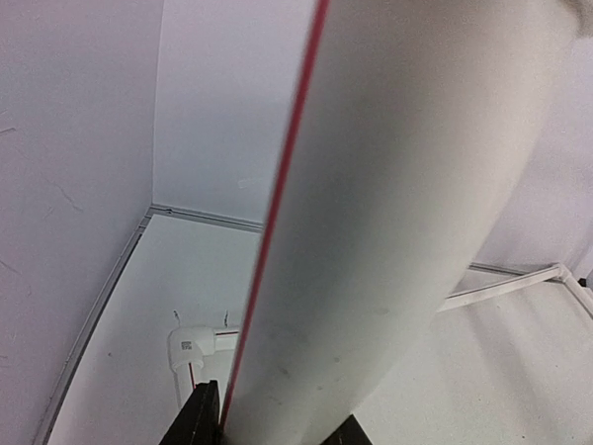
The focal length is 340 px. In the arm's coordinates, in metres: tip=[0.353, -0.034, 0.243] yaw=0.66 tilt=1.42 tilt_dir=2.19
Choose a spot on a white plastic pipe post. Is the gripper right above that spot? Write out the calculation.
White plastic pipe post: pixel (422, 101)
Going straight down, the gripper lands: below the picture
Gap right in the picture ≈ 0.000 m
Gap up in the picture ≈ -0.009 m, after correcting for the viewing angle (in raw pixels, the point is above the landing spot)
Picture right, in the arm's axes = (cos(yaw), sin(yaw)) = (cos(0.66), sin(0.66)) = (0.790, 0.613)
Picture up, in the arm's axes = (-sin(yaw), cos(yaw)) = (-0.613, 0.790)
Move = gap right × picture right + gap up × picture up = 0.000 × (0.790, 0.613) + (-0.009) × (-0.613, 0.790) = (0.006, -0.007) m
New position = tip + move = (0.353, -0.034) + (0.006, -0.007) = (0.359, -0.041) m
Length of the move = √(0.006² + (-0.007)²) = 0.009 m
Lined up (within 0.02 m)? 0.009 < 0.02, so yes
